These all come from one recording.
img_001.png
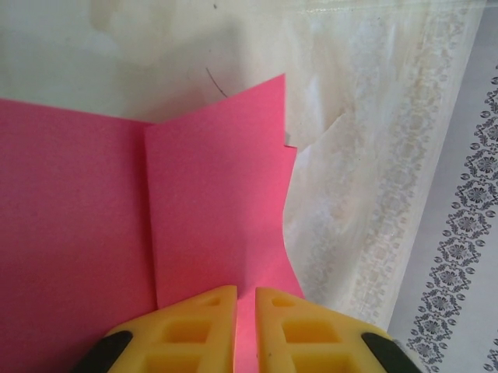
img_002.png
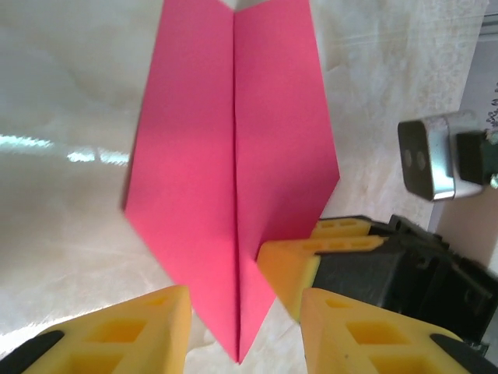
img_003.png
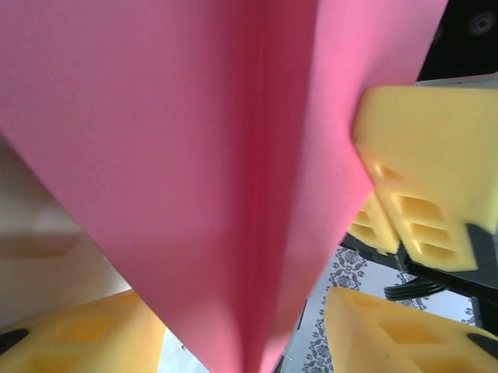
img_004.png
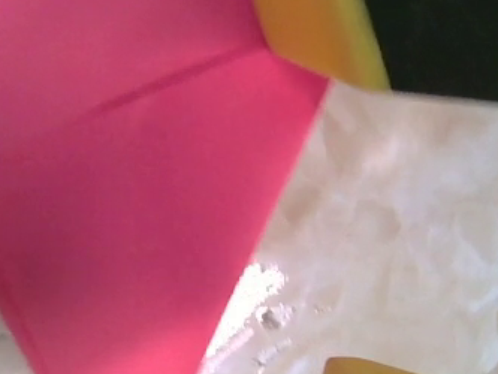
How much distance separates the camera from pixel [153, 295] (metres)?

0.135

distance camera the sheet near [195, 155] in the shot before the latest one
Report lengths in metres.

0.063

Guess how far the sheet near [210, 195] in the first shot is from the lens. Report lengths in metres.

0.080

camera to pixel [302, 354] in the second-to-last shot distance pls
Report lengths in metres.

0.746

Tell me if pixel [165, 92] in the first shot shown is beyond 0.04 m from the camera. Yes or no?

Yes

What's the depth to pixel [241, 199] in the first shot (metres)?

0.091

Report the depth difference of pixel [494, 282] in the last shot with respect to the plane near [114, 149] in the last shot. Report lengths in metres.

0.086

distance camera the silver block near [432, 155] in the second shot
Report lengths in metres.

0.121

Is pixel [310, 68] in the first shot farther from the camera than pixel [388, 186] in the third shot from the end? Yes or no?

No

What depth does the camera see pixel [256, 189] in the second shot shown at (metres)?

0.157

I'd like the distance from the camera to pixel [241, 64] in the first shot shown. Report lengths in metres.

0.077

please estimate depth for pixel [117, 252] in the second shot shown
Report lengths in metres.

0.122

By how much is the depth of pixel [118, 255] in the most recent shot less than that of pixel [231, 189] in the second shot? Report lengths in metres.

0.030

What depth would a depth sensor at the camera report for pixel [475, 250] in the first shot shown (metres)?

0.599

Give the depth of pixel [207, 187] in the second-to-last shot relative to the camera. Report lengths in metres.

0.066

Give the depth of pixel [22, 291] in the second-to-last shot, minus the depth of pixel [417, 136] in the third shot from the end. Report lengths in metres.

-0.060

